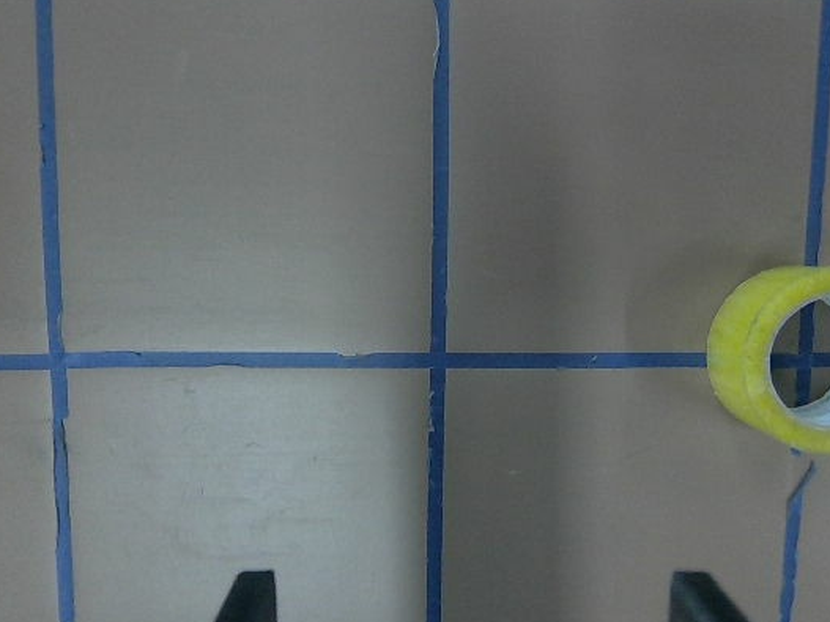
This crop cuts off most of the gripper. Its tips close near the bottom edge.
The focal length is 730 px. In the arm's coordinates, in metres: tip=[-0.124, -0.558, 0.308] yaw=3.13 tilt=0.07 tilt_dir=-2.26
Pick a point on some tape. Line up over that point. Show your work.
Tape: at (739, 359)
Spot straight below the gripper: (414, 393)
Offset right in the image ~ 0.195 m
Offset up in the image ~ 0.020 m
Image right, in the arm's axes = (cos(yaw), sin(yaw)) = (cos(3.13), sin(3.13)) = (-1.000, 0.012)
Image up, in the arm's axes = (-sin(yaw), cos(yaw)) = (-0.012, -1.000)
Move = offset right * image right + offset up * image up = 0.195 * (-1.000, 0.012) + 0.020 * (-0.012, -1.000) = (-0.195, -0.018) m
New position = tip + move = (-0.124, -0.558) + (-0.195, -0.018) = (-0.319, -0.576) m
Length of the move = sqrt((-0.195)**2 + (-0.018)**2) = 0.196 m
Lined up before the move (within 0.02 m)? 0.196 >= 0.02, so no
